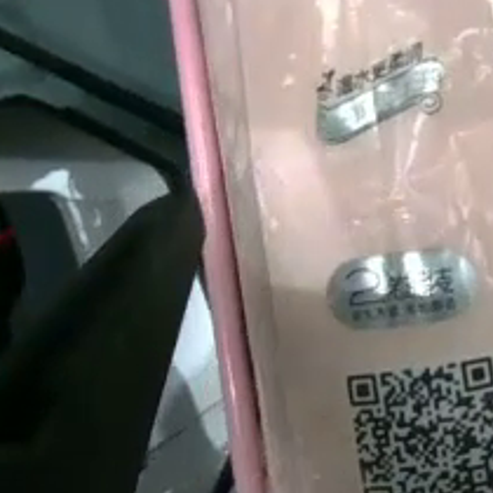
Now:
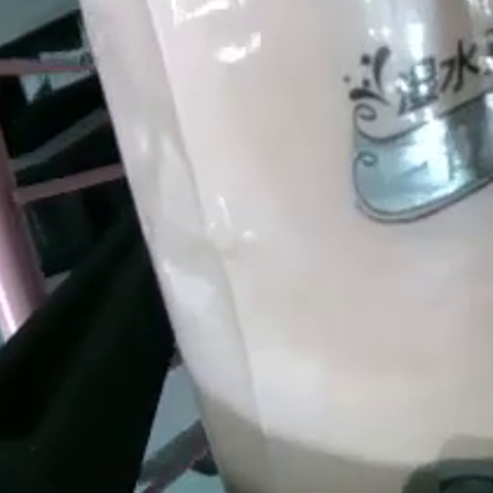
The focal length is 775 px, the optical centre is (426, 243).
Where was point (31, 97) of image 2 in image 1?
out of view
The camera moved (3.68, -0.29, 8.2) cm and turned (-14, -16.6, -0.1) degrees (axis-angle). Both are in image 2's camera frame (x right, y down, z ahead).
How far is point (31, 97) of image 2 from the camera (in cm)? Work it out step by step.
Match in image 1: out of view, so can't triangulate
Depth ~ 73.2 cm
